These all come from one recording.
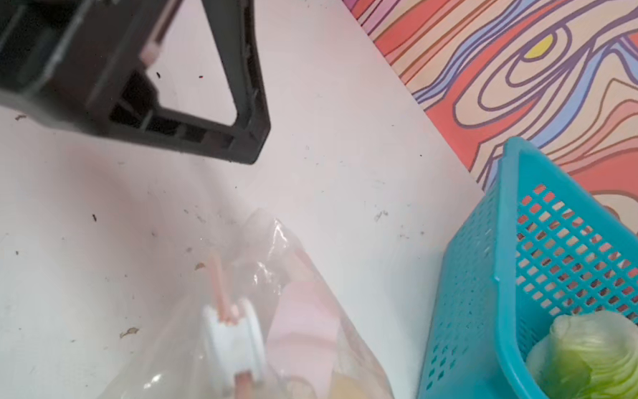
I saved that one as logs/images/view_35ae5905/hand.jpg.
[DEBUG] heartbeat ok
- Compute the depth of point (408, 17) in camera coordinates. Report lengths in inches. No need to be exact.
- 27 in
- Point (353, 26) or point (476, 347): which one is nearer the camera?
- Point (476, 347)
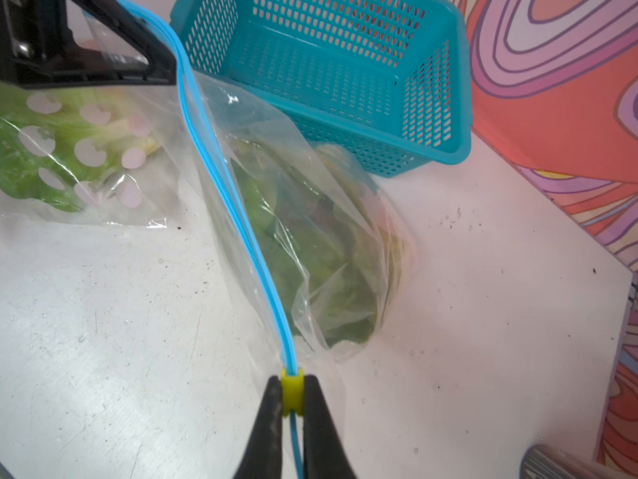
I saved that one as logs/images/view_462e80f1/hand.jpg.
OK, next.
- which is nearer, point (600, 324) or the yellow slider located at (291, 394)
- The yellow slider located at (291, 394)
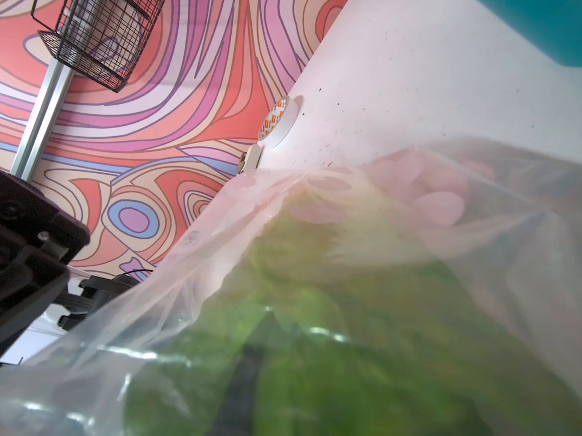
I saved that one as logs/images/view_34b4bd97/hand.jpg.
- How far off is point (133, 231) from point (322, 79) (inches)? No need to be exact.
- 22 in
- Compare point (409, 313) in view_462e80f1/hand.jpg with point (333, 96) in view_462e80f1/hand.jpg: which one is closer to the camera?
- Point (409, 313) in view_462e80f1/hand.jpg
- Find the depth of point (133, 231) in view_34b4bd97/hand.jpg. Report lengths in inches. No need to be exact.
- 24 in
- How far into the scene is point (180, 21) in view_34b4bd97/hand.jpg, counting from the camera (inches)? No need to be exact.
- 18 in
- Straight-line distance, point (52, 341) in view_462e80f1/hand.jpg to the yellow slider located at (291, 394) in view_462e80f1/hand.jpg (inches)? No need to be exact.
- 12 in
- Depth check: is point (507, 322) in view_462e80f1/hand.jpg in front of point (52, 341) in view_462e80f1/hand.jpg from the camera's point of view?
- No
